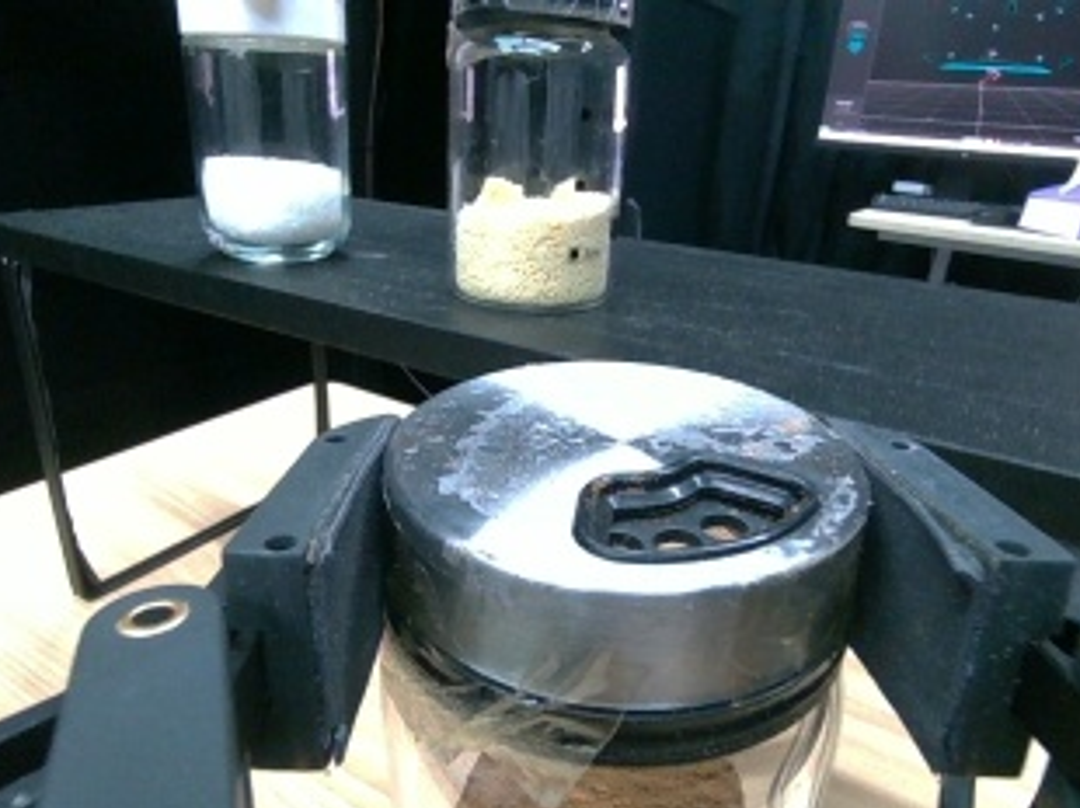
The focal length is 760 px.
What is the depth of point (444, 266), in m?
0.32
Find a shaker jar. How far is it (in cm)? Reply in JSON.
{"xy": [534, 53], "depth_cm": 22.3}
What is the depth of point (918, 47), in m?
1.55
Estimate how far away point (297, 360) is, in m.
1.61
